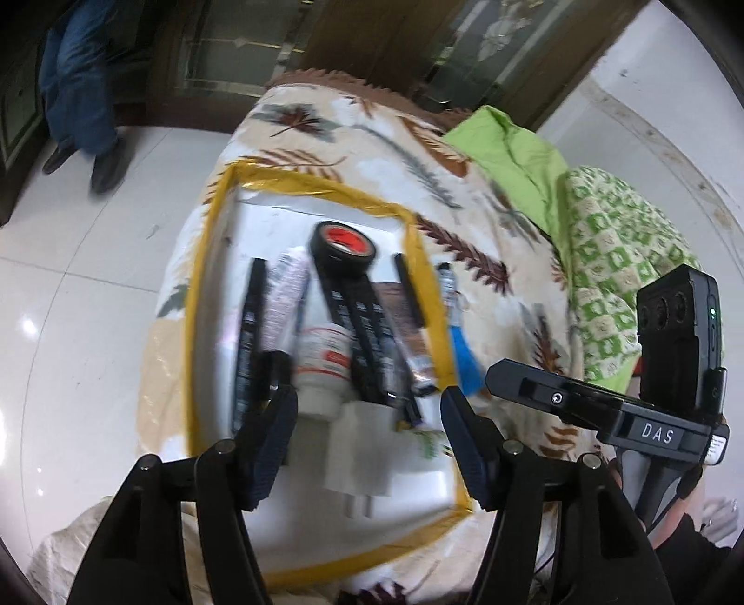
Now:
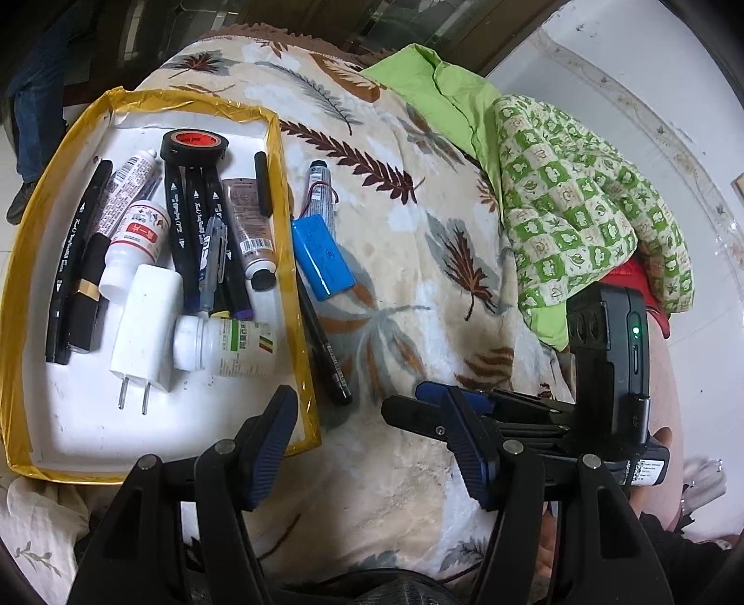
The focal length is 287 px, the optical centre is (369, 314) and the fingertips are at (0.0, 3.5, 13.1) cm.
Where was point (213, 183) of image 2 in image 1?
[370, 292]
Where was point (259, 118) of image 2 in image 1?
[395, 216]
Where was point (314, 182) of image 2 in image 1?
[449, 289]
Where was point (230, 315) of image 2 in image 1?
[410, 425]
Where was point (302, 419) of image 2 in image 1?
[457, 494]
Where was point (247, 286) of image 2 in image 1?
[414, 396]
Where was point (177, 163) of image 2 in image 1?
[336, 269]
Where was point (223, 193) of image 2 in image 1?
[380, 303]
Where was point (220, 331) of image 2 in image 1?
[417, 445]
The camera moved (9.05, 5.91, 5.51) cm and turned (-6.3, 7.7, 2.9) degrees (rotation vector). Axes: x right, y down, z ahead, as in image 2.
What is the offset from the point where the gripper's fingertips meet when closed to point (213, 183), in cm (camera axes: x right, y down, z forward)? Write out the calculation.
In image 1: (370, 292)
Lens distortion: too large to triangulate
Depth ≈ 18.5 cm
Right of the camera ≈ -12.3 cm
Down from the camera ≈ -10.4 cm
From the fingertips = (right, down, depth) - fingertips = (-12.3, -10.4, 18.5) - (0.0, 3.5, 13.1) = (-12.3, -13.9, 5.4) cm
Between the fingers? no
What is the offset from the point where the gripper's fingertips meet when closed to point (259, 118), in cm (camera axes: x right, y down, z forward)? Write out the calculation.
In image 1: (395, 216)
Lens distortion: too large to triangulate
Depth ≈ 21.8 cm
Right of the camera ≈ -10.8 cm
Down from the camera ≈ -19.2 cm
From the fingertips = (right, down, depth) - fingertips = (-10.8, -19.2, 21.8) - (0.0, 3.5, 13.1) = (-10.8, -22.7, 8.7) cm
Between the fingers? no
